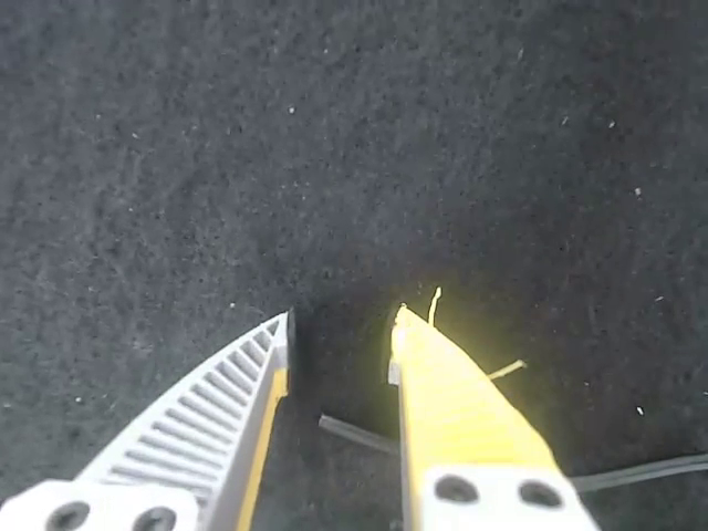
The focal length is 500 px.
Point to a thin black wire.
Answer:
(354, 434)

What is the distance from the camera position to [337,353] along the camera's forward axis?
12.0 cm

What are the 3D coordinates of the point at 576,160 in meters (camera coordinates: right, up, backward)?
(0.054, 0.022, -0.117)

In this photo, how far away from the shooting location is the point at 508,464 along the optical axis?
7.5 cm

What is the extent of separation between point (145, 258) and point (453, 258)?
71mm

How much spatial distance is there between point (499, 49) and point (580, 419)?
0.298 feet

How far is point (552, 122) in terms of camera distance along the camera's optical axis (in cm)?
11.6

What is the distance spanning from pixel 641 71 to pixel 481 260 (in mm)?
56

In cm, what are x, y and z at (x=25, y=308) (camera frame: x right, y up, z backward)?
(-7.2, -1.1, -11.6)

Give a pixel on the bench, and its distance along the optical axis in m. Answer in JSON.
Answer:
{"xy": [220, 134], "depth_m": 0.112}

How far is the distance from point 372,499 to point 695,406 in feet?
0.277

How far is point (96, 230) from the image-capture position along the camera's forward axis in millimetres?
114

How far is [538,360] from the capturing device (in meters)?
0.123

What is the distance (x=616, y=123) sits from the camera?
0.382ft

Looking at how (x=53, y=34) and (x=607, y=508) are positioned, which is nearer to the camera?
(x=53, y=34)

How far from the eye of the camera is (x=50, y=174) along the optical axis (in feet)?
0.368

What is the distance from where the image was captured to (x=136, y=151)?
112 millimetres
